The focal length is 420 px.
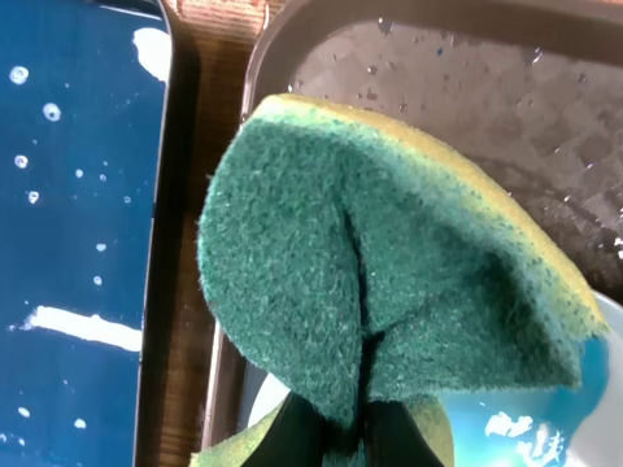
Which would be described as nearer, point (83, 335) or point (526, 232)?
point (526, 232)

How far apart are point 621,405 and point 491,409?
0.054 m

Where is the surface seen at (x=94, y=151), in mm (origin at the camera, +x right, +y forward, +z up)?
(-88, 179, 33)

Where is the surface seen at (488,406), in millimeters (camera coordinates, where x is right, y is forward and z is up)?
(79, 182, -78)

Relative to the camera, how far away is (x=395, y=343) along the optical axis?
71mm

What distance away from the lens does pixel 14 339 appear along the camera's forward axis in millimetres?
206

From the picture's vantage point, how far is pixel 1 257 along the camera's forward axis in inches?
7.72

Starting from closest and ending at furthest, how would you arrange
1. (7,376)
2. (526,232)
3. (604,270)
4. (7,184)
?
(526,232) → (604,270) → (7,184) → (7,376)

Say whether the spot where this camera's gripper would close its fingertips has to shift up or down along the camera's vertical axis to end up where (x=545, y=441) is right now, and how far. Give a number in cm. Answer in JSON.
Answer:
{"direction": "down", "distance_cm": 6.0}

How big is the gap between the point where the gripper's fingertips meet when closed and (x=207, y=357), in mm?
118

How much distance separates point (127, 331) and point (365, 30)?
163 mm

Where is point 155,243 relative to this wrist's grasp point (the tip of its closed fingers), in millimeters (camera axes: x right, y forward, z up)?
(-70, 80, 30)

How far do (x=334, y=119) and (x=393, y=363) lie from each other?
0.139 ft

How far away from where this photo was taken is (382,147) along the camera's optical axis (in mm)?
67

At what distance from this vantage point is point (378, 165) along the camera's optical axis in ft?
0.223

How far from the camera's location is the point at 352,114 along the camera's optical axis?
0.071 m

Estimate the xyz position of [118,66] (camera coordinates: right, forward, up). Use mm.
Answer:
(-74, 169, 64)

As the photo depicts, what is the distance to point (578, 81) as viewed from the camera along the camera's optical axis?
148 millimetres

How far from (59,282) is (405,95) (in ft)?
0.555

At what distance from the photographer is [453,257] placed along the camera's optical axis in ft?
0.222

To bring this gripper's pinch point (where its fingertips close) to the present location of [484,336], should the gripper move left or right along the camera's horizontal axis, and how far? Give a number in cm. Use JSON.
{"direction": "right", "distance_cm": 2.1}

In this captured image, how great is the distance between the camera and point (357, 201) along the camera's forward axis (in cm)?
7.0

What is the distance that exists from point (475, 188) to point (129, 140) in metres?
0.151

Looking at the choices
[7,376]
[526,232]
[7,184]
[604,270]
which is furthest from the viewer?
[7,376]

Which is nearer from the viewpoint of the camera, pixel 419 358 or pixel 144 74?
pixel 419 358

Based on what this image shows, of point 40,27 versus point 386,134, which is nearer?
point 386,134

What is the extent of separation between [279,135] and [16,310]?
19.1 centimetres
